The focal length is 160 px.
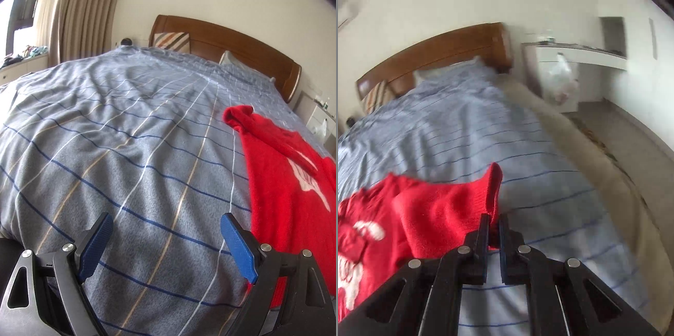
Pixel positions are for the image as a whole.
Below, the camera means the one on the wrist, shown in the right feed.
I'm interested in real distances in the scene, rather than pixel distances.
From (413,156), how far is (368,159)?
30.8 cm

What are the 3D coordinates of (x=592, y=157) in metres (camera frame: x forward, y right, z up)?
(0.333, 0.202, 0.026)

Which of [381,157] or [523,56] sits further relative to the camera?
[523,56]

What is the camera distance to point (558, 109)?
4.602ft

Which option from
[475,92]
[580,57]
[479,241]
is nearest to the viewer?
[479,241]

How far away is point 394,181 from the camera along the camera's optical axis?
11.46 inches

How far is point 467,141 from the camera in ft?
1.23

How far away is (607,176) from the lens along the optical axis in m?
0.28

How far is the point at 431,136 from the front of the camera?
0.46 meters

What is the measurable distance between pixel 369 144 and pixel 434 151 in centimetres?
55.3

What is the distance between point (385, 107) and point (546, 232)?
1.42m

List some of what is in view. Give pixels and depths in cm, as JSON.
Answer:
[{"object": "white nightstand", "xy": [568, 67], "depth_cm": 108.5}]

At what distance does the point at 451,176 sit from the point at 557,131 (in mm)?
310

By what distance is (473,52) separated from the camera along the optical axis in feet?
3.89

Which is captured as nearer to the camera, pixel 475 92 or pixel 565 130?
pixel 565 130

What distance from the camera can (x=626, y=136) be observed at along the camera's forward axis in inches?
47.14

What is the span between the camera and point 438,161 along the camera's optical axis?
0.34 meters

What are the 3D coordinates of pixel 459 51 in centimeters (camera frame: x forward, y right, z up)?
(115.1, -40.3, 109.6)
